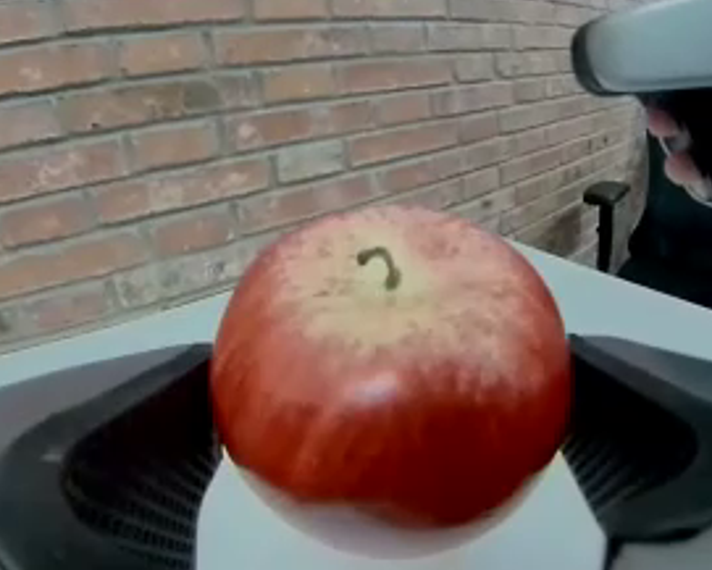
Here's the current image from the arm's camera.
1. what is distance of the red apple at pixel column 387, row 363 to the camera
(in centimeters) Reply in plain English.
The camera's distance to the red apple at pixel column 387, row 363 comes out to 6.1 centimeters.
2. what is distance of the surface at column 440, row 53 to the camera
(in centimeters) Reply in plain English.
The camera's distance to the surface at column 440, row 53 comes out to 58.6 centimeters.
3. what is distance of the surface at column 98, row 122 to the camera
(in centimeters) Reply in plain English.
The camera's distance to the surface at column 98, row 122 comes out to 39.7 centimeters.
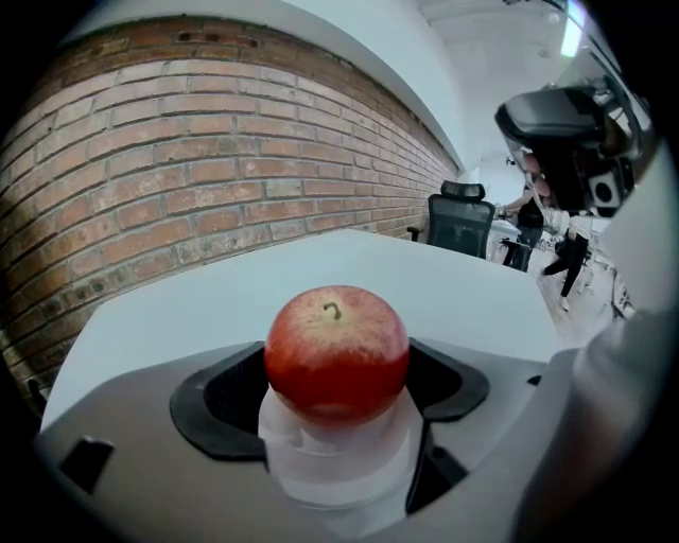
4. what is distance of the surface at column 454, row 258 to the camera
(in centimeters) Reply in plain English.
The camera's distance to the surface at column 454, row 258 comes out to 32.4 centimeters.
5. what is distance of the round red apple at pixel column 336, row 345 to the camera
(in centimeters) Reply in plain English.
The camera's distance to the round red apple at pixel column 336, row 345 comes out to 6.9 centimeters.
6. what is distance of the surface at column 364, row 321 to the camera
(in centimeters) Reply in plain English.
The camera's distance to the surface at column 364, row 321 comes out to 7.8 centimeters.
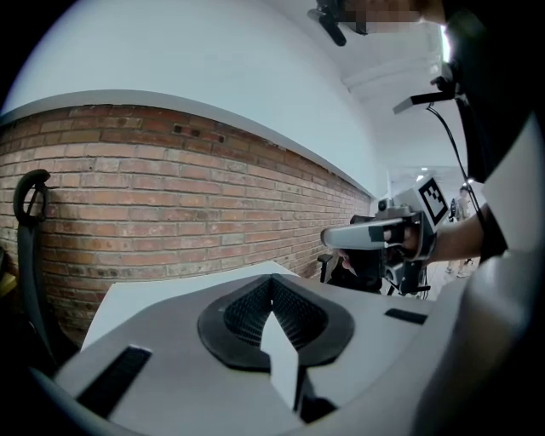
7. what is distance of the brick wall at pixel column 169, row 213 to the camera
(in centimeters) Reply in plain English.
The camera's distance to the brick wall at pixel column 169, row 213 comes out to 41.1 centimeters.
8. what is distance of the surface at column 272, row 187 to the camera
(in centimeters) Reply in plain English.
The camera's distance to the surface at column 272, row 187 comes out to 70.7 centimeters.
9. what is distance of the surface at column 184, row 234 to the camera
(in centimeters) Reply in plain English.
The camera's distance to the surface at column 184, row 234 comes out to 45.0 centimeters.
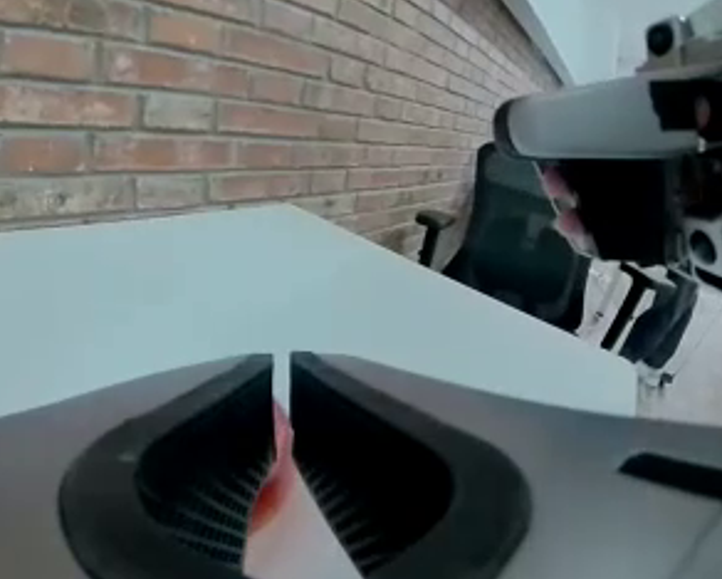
10. what is distance of the surface at column 587, row 248 to the camera
(in centimeters) Reply in plain English.
The camera's distance to the surface at column 587, row 248 comes out to 18.8 centimeters.
11. what is distance of the surface at column 530, row 305 to the camera
(in centimeters) Reply in plain English.
The camera's distance to the surface at column 530, row 305 comes out to 125.6 centimeters.
12. what is distance of the surface at column 513, row 315 to the camera
(in centimeters) Reply in plain English.
The camera's distance to the surface at column 513, row 315 comes out to 46.7 centimeters.
